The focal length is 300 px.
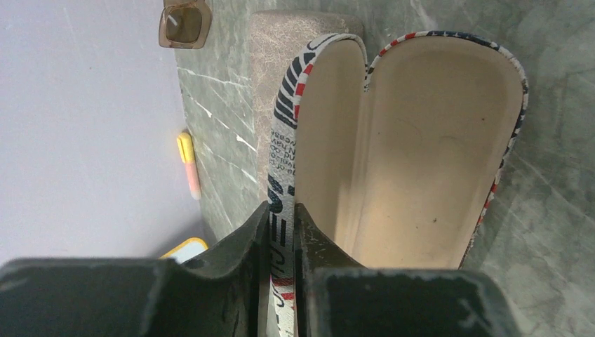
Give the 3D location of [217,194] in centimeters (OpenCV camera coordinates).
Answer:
(-11.6, 3.6, 44.8)

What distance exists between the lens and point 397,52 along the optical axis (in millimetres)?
119

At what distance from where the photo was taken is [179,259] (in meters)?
0.52

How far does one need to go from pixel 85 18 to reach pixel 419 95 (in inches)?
14.78

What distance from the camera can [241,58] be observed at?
0.884 ft

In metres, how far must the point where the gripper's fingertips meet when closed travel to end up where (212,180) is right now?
0.31

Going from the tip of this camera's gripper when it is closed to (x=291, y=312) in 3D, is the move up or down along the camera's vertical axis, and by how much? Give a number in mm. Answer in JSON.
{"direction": "down", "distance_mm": 36}

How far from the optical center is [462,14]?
0.396 feet

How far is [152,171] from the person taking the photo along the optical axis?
1.542 feet

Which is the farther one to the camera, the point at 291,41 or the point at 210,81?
the point at 210,81

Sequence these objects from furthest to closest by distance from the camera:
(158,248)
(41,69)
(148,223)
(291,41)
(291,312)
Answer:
1. (158,248)
2. (148,223)
3. (41,69)
4. (291,41)
5. (291,312)

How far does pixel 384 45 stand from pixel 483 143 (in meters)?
0.07

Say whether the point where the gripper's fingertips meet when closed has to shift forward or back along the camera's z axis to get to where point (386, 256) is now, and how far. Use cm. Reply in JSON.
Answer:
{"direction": "forward", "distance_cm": 3.1}

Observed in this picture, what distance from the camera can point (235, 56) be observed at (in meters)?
0.28

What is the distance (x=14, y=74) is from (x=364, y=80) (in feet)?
1.26

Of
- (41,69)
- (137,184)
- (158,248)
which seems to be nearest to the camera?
(41,69)

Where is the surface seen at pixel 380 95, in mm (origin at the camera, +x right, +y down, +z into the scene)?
(37, -33, 134)

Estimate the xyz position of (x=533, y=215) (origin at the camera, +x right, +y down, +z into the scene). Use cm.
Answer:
(9.7, 1.8, 12.3)

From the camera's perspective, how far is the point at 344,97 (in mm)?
126

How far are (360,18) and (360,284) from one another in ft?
0.52

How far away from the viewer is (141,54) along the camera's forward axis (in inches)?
15.00

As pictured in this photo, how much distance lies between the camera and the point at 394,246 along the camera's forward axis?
0.17 m

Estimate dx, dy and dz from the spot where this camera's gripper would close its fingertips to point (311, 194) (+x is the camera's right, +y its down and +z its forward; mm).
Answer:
(12, -7, -21)

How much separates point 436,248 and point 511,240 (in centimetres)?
3.5

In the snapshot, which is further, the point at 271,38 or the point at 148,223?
the point at 148,223

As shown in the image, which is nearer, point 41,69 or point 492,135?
point 492,135

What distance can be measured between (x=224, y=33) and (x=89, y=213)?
0.34 m
